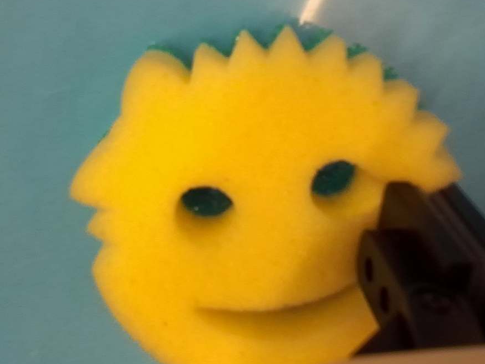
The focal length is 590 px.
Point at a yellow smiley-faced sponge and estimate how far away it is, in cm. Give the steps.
Location: (243, 163)
Edges: (162, 363), (340, 39)
Apparent size = sqrt((340 - 162)^2 + (363 - 39)^2) = 370 px
Real size: about 9.8 cm
Distance = focal length * real size / apparent size = 590 * 9.8 / 370 = 15.6 cm
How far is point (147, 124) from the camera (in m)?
0.143
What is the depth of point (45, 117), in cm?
17.7
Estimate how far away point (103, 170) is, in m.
0.148
